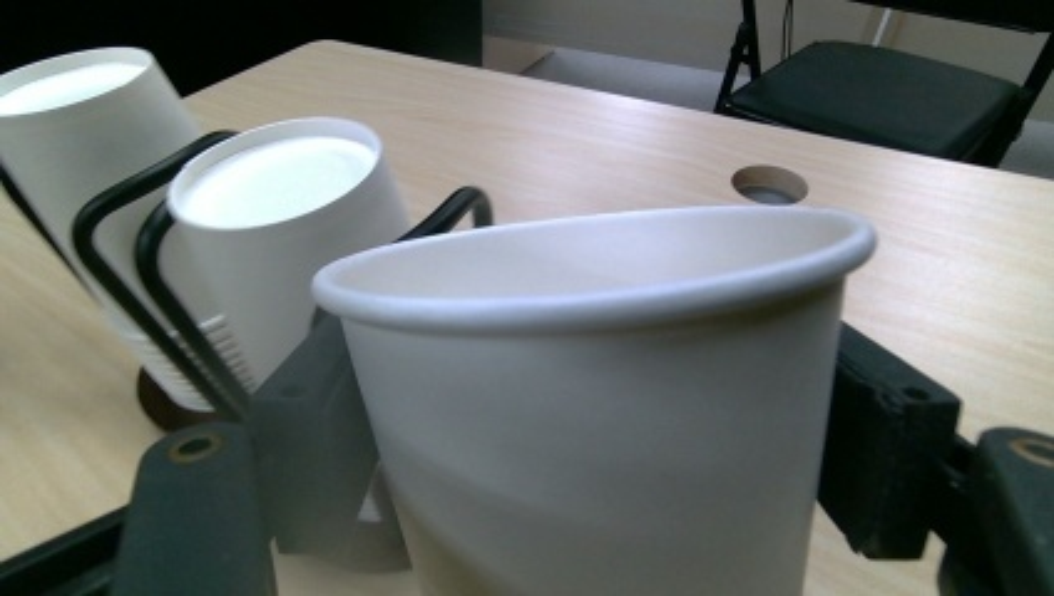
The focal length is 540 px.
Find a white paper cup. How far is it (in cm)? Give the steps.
Position in the image: (284, 199)
Endpoints: (205, 279), (399, 195)
Apparent span = √((399 − 205)² + (279 − 195)²) = 211 px
True span ≈ 5.3 cm
Depth = focal length × true span ÷ apparent span = 540 × 5.3 ÷ 211 = 13.6 cm
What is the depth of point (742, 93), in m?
0.98
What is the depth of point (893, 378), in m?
0.07
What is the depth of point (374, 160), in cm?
14.0
